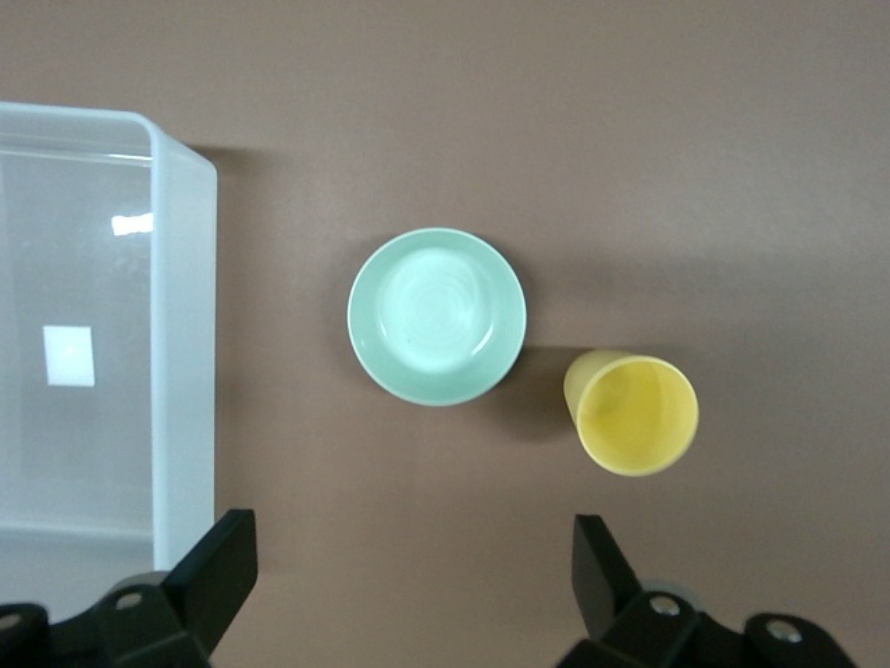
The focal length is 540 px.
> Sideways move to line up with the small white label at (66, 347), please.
27.8 cm to the left
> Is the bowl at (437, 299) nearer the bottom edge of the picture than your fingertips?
No
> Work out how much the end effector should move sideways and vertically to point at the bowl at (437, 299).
0.1 cm to the right, then 7.1 cm up
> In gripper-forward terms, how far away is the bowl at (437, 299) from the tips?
Around 24.1 cm
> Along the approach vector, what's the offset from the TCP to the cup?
Around 23.8 cm
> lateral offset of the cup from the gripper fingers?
14.6 cm to the right
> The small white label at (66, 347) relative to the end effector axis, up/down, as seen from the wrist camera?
3.6 cm up
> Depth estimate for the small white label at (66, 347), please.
Around 40.1 cm
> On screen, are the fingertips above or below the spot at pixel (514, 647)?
Above
